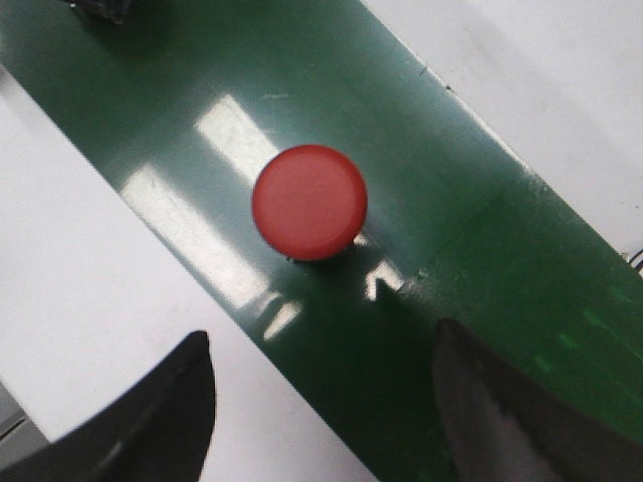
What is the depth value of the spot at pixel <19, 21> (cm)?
24.5 cm, roughly.

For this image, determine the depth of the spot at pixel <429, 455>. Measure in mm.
Roughly 219 mm.

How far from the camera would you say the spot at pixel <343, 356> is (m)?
The camera is 0.224 m from the spot at pixel <343, 356>.

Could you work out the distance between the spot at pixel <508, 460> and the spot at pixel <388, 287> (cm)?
That's roughly 14.8 cm.

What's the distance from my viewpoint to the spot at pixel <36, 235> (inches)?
It's 12.0 in away.

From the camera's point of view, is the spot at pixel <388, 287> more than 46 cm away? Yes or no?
No.

